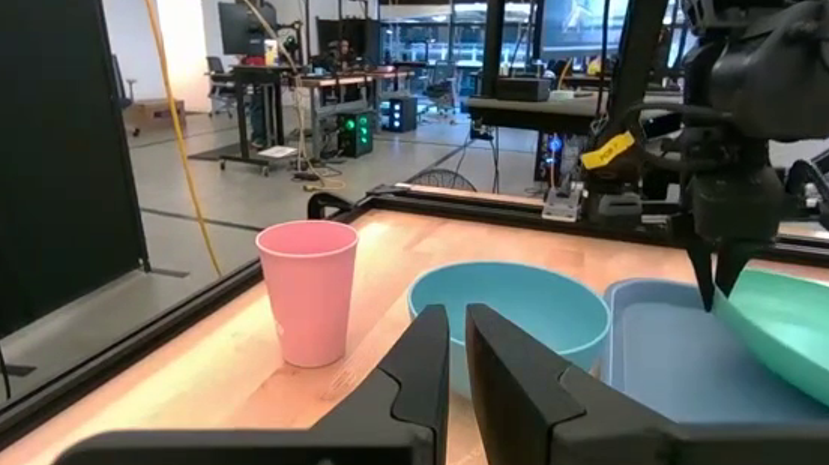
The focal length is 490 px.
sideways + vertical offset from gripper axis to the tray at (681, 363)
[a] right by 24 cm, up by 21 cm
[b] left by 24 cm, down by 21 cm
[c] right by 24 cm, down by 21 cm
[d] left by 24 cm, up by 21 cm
c
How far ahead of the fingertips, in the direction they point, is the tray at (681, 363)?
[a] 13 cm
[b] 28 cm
b
